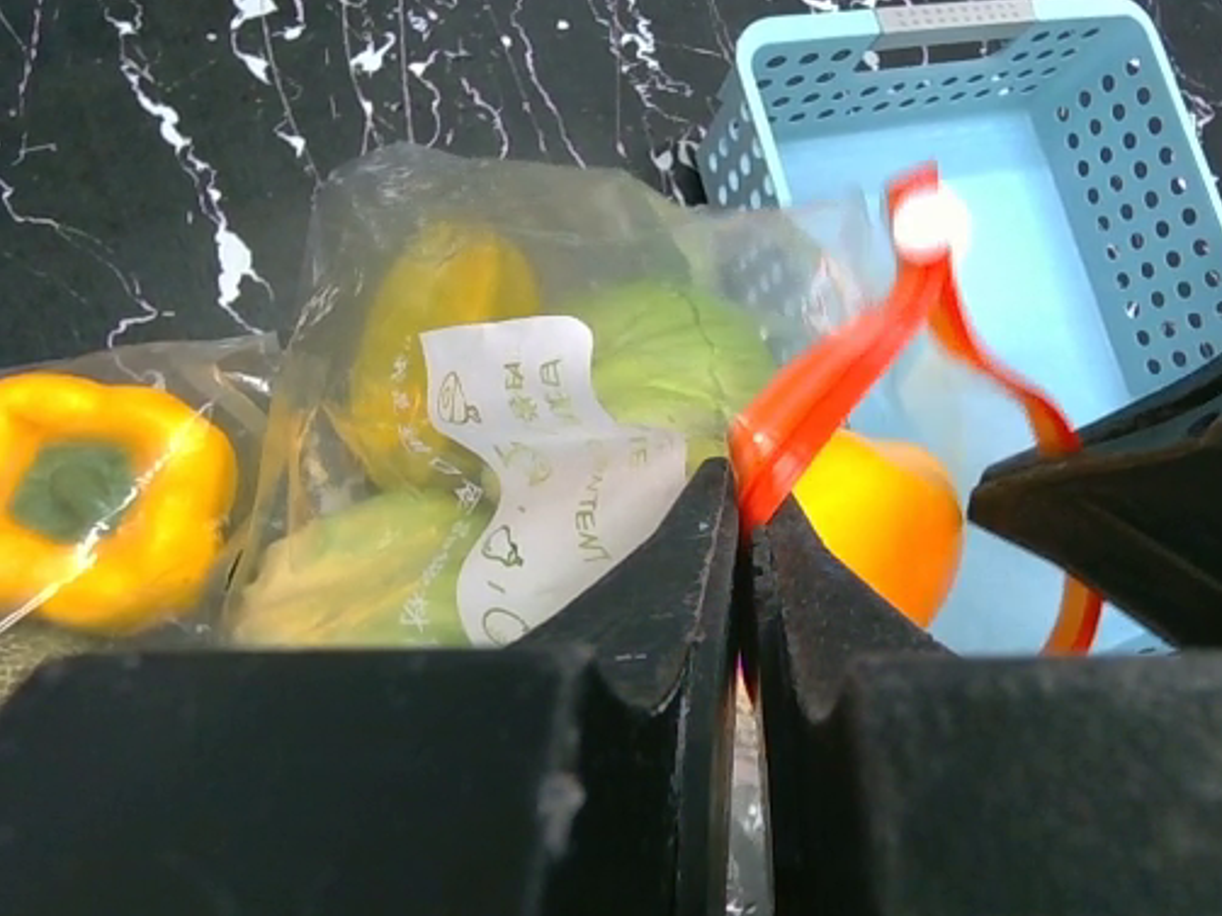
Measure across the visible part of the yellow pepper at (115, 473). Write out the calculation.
Actual size ≈ 6.6 cm
Opposite edges: (115, 387), (115, 630)
Size in the image = 630 - 387 = 243 px
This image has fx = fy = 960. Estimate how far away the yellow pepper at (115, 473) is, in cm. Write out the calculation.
Depth = focal length × actual size / size in the image = 960 × 6.6 / 243 = 26.1 cm
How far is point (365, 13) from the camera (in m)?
0.382
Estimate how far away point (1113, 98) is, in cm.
44.9
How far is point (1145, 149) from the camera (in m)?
0.444
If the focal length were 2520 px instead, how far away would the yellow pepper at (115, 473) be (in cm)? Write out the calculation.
Depth = focal length × actual size / size in the image = 2520 × 6.6 / 243 = 68.4 cm
